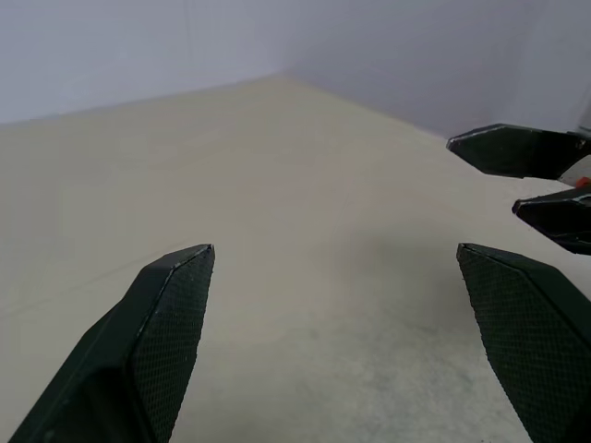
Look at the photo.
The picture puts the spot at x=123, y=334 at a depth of 6 cm.
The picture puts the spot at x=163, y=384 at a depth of 7 cm.
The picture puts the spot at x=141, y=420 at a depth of 6 cm.
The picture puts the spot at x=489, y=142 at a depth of 20 cm.
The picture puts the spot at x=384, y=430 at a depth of 20 cm.
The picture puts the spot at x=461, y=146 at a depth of 20 cm.
